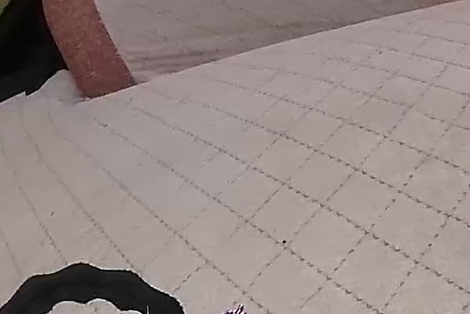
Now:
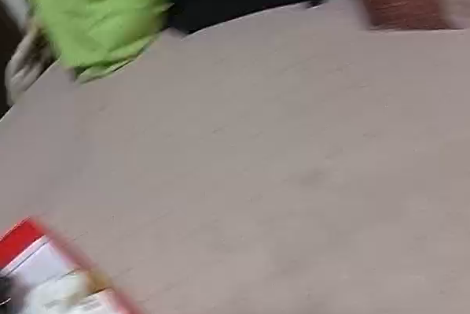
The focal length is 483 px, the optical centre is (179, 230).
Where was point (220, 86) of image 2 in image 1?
out of view
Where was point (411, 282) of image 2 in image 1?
out of view
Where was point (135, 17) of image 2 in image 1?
out of view
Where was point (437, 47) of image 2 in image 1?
[110, 108]
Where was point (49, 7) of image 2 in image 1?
out of view
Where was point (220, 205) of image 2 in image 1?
out of view
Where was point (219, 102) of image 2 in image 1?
out of view
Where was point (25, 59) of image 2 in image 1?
out of view
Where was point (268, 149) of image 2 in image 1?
out of view
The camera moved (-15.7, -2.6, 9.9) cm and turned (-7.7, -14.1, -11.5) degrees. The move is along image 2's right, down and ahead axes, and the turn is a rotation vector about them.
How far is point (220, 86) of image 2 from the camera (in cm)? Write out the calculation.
In image 1: out of view, so can't triangulate
Estimated depth ≈ 46.7 cm
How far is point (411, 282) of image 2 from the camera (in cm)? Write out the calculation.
In image 1: out of view, so can't triangulate
Estimated depth ≈ 23.4 cm
